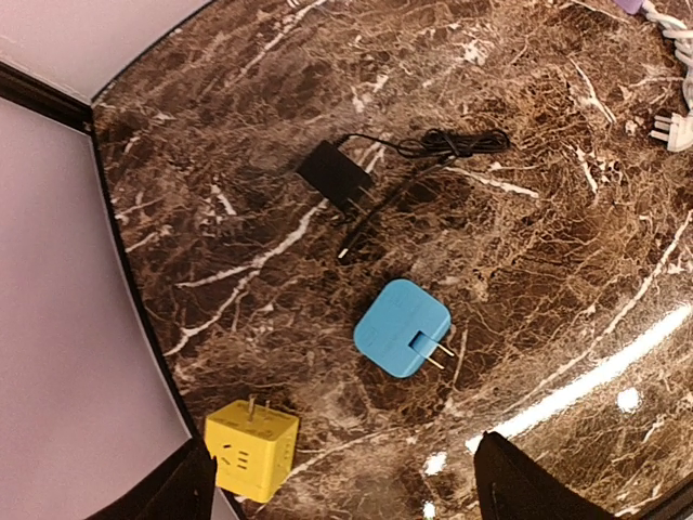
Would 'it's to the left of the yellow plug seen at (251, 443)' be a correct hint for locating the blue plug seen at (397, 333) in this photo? No.
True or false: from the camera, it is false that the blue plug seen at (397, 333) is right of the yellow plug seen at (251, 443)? False.
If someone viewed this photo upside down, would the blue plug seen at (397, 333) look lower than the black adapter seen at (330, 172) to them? No.
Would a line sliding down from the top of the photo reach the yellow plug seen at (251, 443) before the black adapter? No.
